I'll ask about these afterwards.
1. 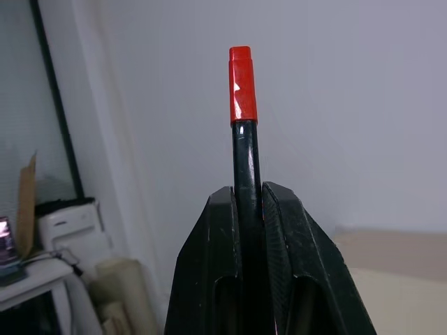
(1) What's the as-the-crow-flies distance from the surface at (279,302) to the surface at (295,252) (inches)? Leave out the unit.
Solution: 0.5
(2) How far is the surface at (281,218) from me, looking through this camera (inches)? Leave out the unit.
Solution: 2.8
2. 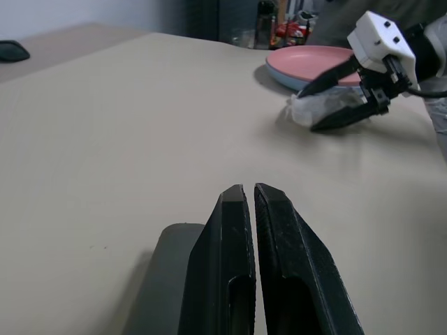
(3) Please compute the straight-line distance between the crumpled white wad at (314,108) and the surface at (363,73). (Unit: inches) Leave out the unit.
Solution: 2.4
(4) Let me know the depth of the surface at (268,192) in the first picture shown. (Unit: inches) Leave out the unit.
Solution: 3.5
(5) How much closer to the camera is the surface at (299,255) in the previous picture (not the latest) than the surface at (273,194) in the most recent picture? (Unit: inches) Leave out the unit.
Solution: 0.8
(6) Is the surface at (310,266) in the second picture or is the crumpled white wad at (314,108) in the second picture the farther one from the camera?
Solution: crumpled white wad at (314,108) in the second picture
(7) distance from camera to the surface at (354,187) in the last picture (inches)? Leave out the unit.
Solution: 9.9
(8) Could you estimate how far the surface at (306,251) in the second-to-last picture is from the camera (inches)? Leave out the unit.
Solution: 2.5
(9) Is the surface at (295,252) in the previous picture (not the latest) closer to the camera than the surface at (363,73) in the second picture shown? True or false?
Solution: true
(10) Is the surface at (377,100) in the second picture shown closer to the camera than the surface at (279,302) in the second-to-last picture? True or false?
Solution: false
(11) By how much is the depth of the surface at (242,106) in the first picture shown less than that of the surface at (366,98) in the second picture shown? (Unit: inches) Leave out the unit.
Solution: 7.3
